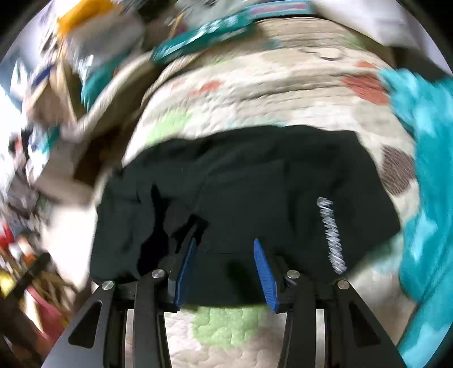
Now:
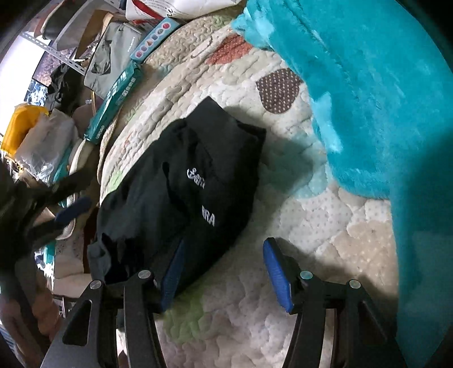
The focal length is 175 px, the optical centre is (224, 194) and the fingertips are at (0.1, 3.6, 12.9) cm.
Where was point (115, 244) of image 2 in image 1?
[164, 203]
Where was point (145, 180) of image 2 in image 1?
[244, 157]
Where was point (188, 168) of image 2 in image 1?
[323, 197]
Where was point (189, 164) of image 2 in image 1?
[327, 193]
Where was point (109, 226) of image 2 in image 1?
[157, 174]
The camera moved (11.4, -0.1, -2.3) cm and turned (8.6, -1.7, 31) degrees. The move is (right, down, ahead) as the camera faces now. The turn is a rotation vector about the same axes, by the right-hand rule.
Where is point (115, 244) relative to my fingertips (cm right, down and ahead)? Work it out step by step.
Match in image 1: (164, 203)
Lens distortion: too large to triangulate
Depth by eye ≈ 20.2 cm
Right of the camera ≈ -15.2 cm
Down from the camera ≈ 6.9 cm
Offset = (right, down, depth) − fingertips = (-15.2, 6.9, 20.2) − (0.1, 3.6, 12.9) = (-15.3, 3.3, 7.3) cm
Would the fingertips close on that exact spot? no
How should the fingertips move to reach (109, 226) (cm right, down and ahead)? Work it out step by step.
Match in image 1: (157, 174)
Lens distortion: too large to triangulate
Depth by eye ≈ 23.8 cm
Right of the camera ≈ -18.9 cm
Down from the camera ≈ 5.3 cm
Offset = (right, down, depth) − fingertips = (-18.9, 5.3, 23.8) − (0.1, 3.6, 12.9) = (-19.0, 1.7, 10.9) cm
Would the fingertips close on that exact spot? no
